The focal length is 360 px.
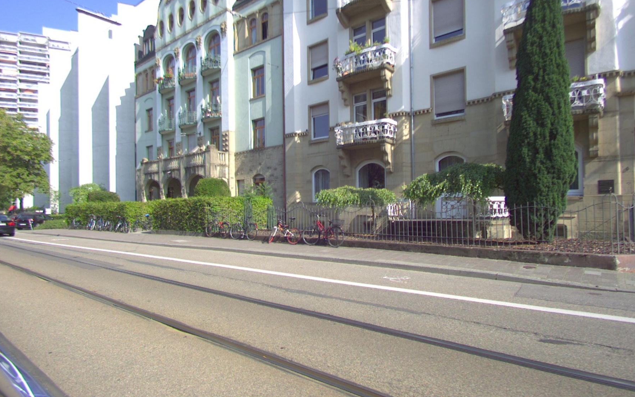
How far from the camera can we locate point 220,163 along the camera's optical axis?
965 inches

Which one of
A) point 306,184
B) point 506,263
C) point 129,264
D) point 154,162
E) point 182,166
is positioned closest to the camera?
point 506,263

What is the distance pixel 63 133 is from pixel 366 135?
5357 cm

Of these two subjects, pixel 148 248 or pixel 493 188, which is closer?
pixel 493 188

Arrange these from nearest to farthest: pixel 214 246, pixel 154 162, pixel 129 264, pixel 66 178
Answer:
1. pixel 129 264
2. pixel 214 246
3. pixel 154 162
4. pixel 66 178

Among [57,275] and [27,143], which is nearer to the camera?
[57,275]

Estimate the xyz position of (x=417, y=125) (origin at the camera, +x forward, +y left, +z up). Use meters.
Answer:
(17.29, -4.76, 3.40)

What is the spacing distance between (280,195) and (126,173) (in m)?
25.5

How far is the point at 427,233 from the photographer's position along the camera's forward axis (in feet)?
43.2

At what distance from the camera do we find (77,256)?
1183cm

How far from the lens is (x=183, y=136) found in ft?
94.1

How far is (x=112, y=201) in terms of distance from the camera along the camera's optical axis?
29.5 m

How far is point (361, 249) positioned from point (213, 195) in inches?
408

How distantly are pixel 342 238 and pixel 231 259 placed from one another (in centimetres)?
461

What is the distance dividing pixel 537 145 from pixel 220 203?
45.3 ft

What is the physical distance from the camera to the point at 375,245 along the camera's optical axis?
11.6 m

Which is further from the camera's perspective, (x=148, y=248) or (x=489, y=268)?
(x=148, y=248)

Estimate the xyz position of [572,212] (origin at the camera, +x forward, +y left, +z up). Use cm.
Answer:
(865, -603, -33)

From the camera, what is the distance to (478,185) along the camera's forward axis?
34.4 feet

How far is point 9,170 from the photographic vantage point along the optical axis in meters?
37.5

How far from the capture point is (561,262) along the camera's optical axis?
8692 millimetres

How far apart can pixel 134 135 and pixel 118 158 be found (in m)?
3.10

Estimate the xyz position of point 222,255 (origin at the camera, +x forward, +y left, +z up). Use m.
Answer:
(12.06, 3.24, -1.88)
